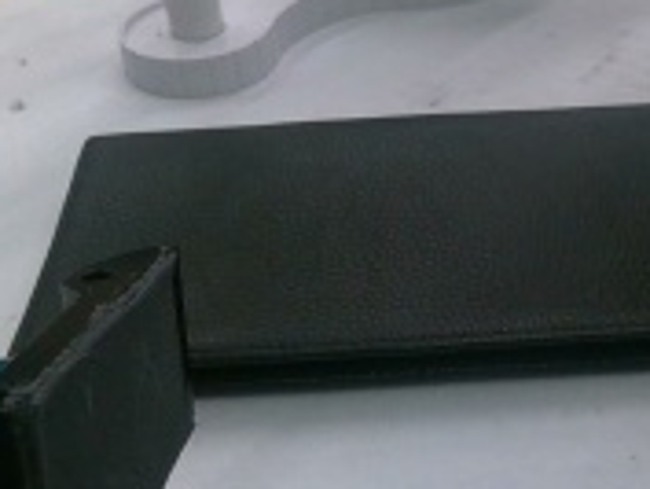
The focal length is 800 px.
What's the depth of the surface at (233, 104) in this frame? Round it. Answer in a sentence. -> Seen from the camera, the surface at (233, 104) lies at a depth of 12 in.
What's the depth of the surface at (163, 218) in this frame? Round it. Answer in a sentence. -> Seen from the camera, the surface at (163, 218) lies at a depth of 9 in.
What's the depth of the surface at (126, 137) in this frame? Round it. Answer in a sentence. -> Seen from the camera, the surface at (126, 137) lies at a depth of 10 in.
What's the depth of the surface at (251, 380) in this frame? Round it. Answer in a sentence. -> Seen from the camera, the surface at (251, 380) lies at a depth of 8 in.
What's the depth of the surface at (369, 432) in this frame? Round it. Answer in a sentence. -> Seen from the camera, the surface at (369, 432) lies at a depth of 7 in.
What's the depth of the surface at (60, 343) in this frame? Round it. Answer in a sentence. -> Seen from the camera, the surface at (60, 343) lies at a depth of 3 in.
